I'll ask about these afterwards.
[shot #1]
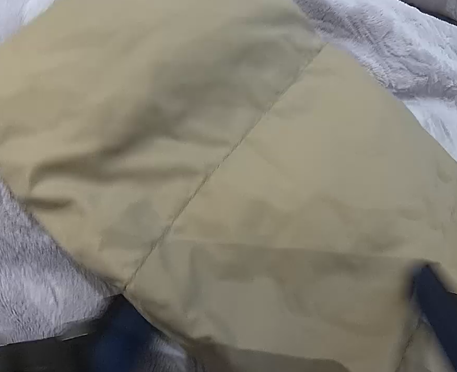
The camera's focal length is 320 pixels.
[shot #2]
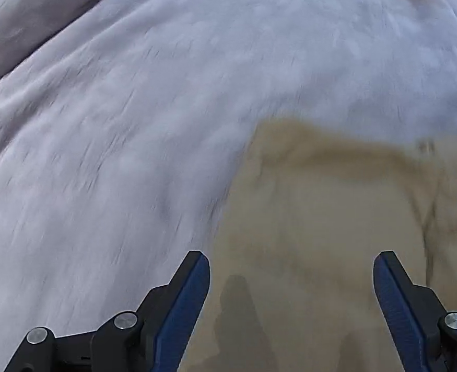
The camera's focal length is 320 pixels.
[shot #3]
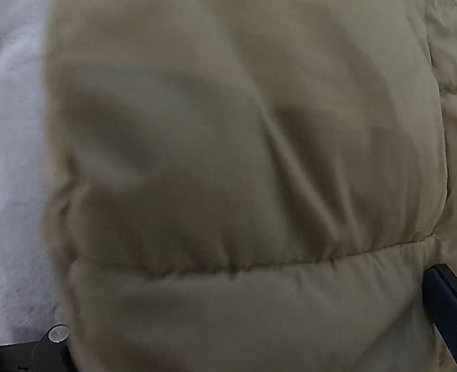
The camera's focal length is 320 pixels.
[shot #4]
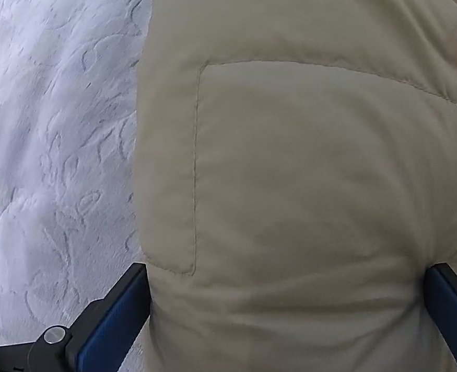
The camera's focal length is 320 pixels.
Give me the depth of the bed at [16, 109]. The bed at [16, 109] sits about 20.9 cm away.
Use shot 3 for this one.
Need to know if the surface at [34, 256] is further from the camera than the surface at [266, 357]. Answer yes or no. Yes
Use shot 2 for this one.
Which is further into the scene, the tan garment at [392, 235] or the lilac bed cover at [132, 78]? The lilac bed cover, it's more distant.
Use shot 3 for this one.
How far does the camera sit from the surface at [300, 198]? Maybe 7.5 cm.
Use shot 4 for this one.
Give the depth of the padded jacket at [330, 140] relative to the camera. About 8.1 cm from the camera.
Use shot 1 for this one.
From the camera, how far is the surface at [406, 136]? It's about 11.9 cm away.
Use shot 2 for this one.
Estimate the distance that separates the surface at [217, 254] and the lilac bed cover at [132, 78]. That's roughly 18.6 cm.
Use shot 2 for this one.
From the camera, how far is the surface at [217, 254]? Around 17.4 cm.
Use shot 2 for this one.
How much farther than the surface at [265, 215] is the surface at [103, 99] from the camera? About 8.9 cm.
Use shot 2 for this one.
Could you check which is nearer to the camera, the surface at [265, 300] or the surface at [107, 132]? The surface at [265, 300].
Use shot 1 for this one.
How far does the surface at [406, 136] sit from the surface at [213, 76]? Around 8.3 cm.
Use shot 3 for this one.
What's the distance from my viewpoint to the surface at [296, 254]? The camera is 7.7 cm from the surface at [296, 254].
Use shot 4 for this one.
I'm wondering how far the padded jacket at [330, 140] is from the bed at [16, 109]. That's roughly 23.7 cm.
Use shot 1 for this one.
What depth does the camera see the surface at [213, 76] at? It's 9.7 cm away.
